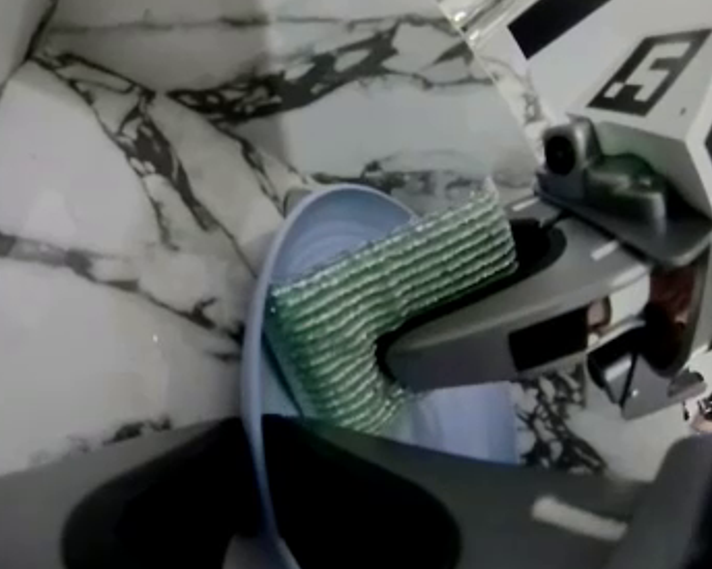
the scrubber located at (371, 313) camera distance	13 cm
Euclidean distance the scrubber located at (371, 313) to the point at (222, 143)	13 cm
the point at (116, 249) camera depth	9 cm
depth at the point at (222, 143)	16 cm
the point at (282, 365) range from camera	12 cm
